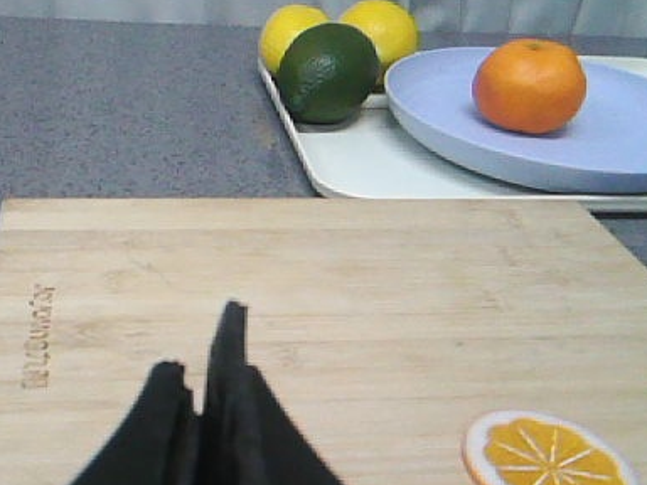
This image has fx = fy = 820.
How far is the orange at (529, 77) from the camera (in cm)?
56.7
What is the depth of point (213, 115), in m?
0.60
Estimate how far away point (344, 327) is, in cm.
36.1
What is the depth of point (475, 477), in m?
0.29
